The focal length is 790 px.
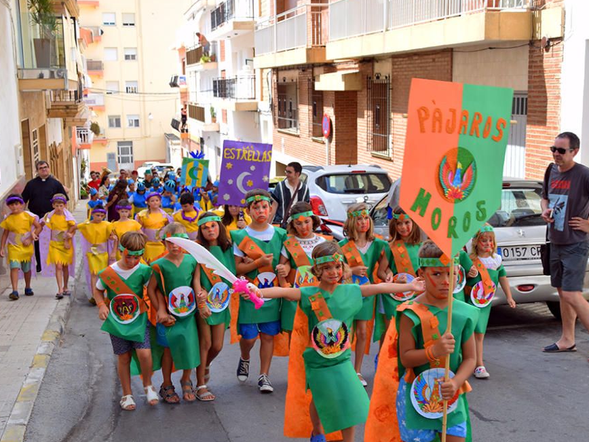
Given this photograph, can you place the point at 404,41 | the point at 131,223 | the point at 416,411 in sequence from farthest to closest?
the point at 404,41
the point at 131,223
the point at 416,411

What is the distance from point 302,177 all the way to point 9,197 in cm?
431

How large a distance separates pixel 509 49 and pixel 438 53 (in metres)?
3.00

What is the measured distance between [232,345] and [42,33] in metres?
12.5

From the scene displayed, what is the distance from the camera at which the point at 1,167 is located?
521 inches

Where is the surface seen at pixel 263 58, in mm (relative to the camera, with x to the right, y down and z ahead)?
(-1131, -5947, 28935)

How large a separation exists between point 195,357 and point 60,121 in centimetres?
2476

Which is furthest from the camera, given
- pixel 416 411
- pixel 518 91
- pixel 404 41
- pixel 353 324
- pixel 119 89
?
pixel 119 89

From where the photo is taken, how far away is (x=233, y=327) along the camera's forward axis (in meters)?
7.62

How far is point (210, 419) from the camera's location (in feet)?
20.3

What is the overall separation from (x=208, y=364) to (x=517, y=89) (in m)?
8.57

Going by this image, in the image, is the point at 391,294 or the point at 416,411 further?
the point at 391,294

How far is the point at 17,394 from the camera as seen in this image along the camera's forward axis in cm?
668

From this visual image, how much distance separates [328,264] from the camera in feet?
16.8

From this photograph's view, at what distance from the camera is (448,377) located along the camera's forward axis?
3.87 metres

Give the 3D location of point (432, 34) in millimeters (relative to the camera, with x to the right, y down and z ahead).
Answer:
(2588, -3484, 14733)

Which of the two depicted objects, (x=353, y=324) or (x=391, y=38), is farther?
(x=391, y=38)

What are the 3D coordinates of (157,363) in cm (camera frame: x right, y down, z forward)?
(-115, 120, 667)

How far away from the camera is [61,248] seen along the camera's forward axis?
427 inches

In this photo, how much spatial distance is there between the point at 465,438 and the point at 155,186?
1549 cm

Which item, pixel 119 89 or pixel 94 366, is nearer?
pixel 94 366

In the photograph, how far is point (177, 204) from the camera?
13622 millimetres

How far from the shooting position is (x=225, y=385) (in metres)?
7.05
